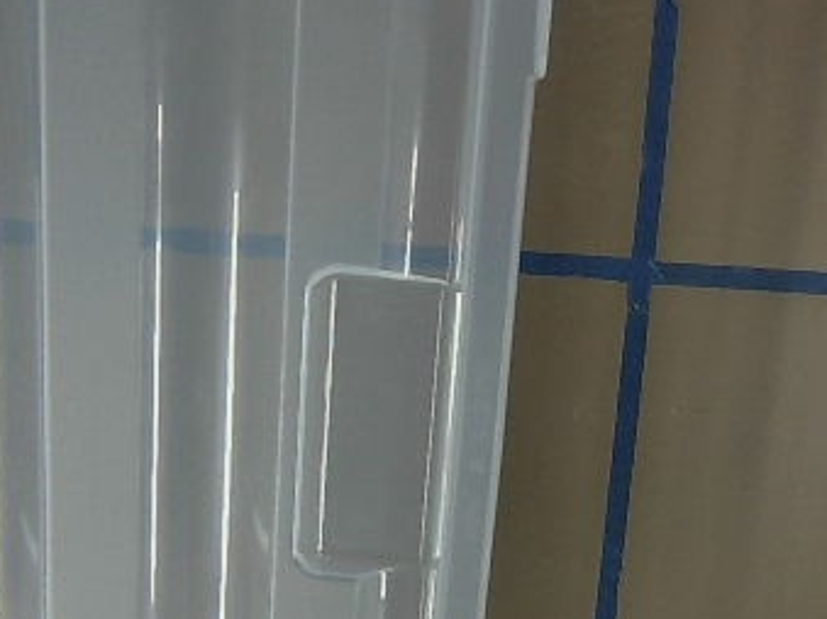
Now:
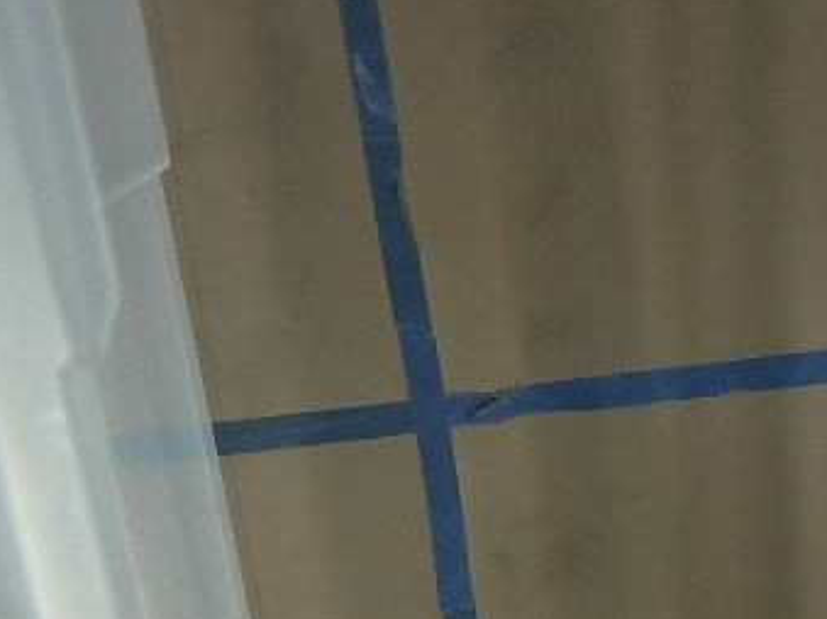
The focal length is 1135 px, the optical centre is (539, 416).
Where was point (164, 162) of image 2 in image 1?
out of view
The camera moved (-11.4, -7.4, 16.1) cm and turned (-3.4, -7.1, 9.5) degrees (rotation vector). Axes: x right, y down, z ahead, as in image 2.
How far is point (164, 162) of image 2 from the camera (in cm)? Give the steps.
In image 1: out of view, so can't triangulate
Depth by eye ≈ 29.6 cm
